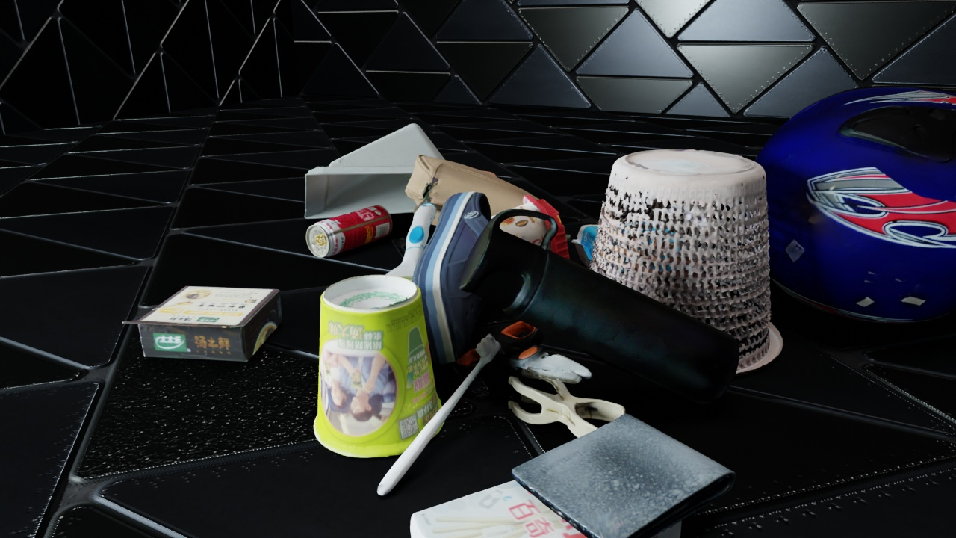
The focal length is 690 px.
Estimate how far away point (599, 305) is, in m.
0.553
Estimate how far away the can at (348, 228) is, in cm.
104.2
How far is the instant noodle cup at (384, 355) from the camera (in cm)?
57.1
